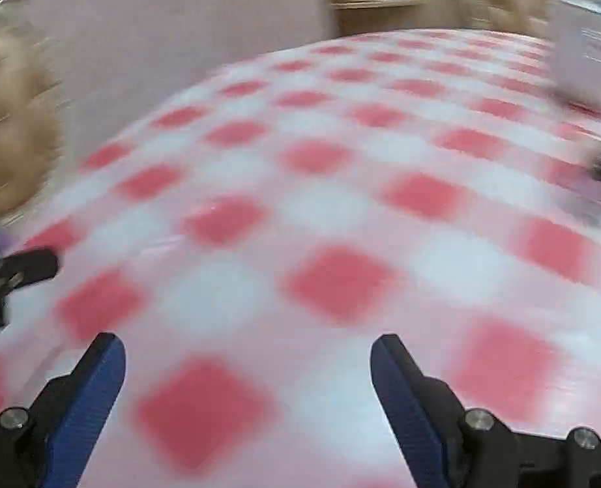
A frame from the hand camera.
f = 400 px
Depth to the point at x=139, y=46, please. 1026 millimeters
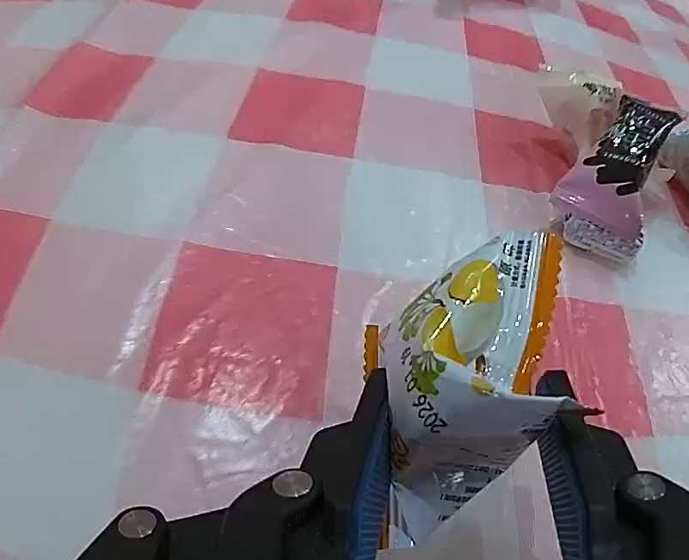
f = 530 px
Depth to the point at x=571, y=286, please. 187 millimeters
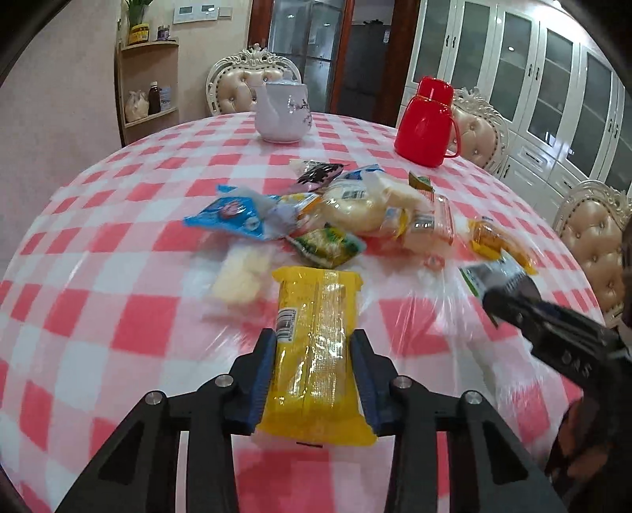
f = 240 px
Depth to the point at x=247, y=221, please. 205 millimeters
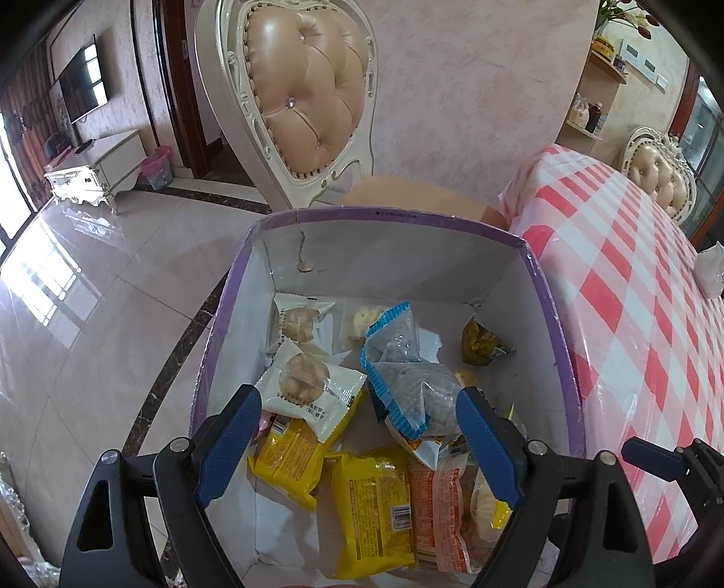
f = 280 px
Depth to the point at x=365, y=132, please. 625 millimeters
